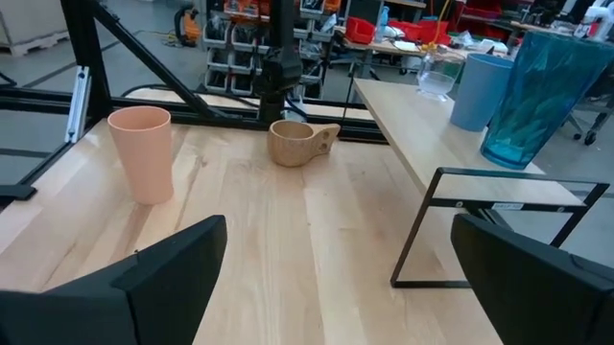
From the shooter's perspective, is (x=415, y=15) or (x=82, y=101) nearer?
(x=82, y=101)

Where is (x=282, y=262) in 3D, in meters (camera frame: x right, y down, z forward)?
(-0.034, 0.116, 0.412)

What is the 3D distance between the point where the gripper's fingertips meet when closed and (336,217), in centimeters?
39.8

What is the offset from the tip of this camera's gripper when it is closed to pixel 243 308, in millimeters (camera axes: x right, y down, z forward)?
(-84, 133, 241)

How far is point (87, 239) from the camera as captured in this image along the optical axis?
0.396 m

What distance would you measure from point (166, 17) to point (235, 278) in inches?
214.98

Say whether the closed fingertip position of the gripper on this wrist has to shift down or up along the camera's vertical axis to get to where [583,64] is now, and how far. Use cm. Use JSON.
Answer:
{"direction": "up", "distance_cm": 13.5}

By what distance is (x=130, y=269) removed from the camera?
6.6cm

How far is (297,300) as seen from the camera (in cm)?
36.8

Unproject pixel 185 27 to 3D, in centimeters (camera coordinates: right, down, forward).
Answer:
(-154.2, -185.2, 387.5)

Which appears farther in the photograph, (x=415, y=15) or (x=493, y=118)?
(x=415, y=15)

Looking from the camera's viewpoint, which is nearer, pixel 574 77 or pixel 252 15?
pixel 574 77

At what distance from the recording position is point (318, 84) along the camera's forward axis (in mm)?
2357

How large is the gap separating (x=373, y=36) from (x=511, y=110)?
203.4cm

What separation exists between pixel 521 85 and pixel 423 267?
0.872 ft

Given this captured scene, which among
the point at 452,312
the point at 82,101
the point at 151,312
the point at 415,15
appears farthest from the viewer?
the point at 415,15

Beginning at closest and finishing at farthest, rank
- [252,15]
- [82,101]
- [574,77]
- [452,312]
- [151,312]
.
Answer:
[151,312]
[574,77]
[452,312]
[82,101]
[252,15]

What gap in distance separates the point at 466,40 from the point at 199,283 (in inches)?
121.73

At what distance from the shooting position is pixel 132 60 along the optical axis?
3.222 m

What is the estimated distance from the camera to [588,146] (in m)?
3.083

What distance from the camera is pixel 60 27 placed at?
3311 mm

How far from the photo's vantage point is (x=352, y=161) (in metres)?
0.656

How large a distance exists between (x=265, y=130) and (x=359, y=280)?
16.60 inches

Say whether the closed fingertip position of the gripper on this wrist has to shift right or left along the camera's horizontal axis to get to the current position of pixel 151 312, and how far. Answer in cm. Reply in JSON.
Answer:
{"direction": "left", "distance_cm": 4.4}

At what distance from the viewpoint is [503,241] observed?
8.2cm

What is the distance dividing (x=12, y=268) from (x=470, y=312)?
0.545m

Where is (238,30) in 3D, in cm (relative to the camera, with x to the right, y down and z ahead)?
(-47.8, -98.9, 211.6)
